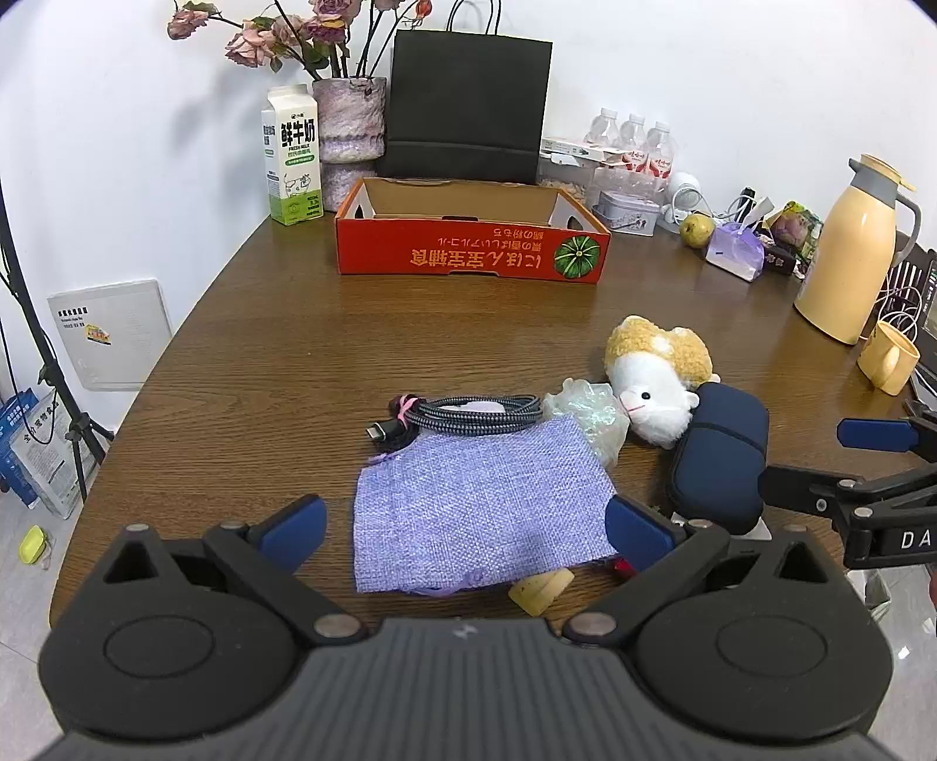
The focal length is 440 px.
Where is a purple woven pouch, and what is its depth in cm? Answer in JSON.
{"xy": [478, 516], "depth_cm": 21.6}
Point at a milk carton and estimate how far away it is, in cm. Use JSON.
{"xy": [291, 158], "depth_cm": 57.5}
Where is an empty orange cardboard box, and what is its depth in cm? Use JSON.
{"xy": [469, 246], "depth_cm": 48.7}
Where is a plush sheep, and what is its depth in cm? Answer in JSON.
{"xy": [656, 375], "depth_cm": 30.9}
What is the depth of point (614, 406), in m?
0.279
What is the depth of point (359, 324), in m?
0.418
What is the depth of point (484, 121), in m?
0.615
